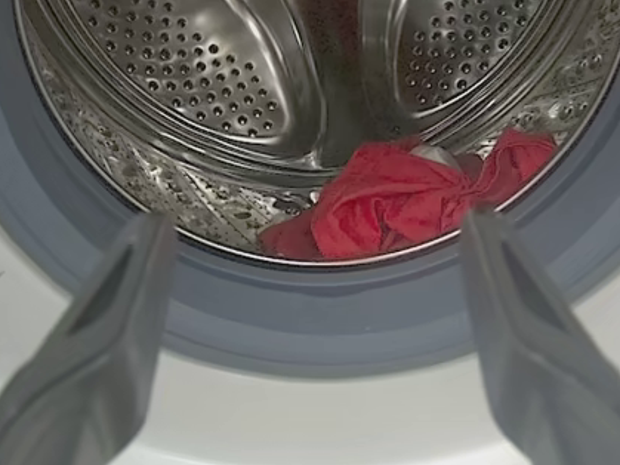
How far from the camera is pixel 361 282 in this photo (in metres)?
0.432

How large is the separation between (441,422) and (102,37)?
47.9cm

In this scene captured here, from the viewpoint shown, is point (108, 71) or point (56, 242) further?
point (108, 71)

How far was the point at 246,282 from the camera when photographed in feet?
1.376

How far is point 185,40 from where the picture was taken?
2.262ft

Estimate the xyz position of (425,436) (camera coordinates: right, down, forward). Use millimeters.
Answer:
(64, 114, 414)

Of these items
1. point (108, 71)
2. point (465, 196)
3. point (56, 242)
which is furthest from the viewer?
point (108, 71)

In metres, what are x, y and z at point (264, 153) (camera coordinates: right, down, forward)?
(-0.049, -0.081, 0.750)

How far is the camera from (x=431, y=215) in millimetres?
488

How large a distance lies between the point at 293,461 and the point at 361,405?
0.055 m

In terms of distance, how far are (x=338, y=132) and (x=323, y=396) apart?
38.9 cm

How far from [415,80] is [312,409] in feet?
1.336

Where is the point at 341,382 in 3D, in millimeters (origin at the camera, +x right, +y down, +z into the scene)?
(16, 81, 395)

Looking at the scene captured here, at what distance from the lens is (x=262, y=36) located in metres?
0.684

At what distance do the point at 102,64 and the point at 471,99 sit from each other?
359 mm

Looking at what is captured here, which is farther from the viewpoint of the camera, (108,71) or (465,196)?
(108,71)

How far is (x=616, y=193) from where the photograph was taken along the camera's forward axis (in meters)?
0.340

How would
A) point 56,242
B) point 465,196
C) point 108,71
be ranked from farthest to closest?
1. point 108,71
2. point 465,196
3. point 56,242

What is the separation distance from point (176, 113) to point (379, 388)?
42.0 centimetres

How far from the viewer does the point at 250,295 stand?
0.408 m

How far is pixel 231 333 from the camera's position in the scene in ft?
1.233

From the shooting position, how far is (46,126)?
0.355 m
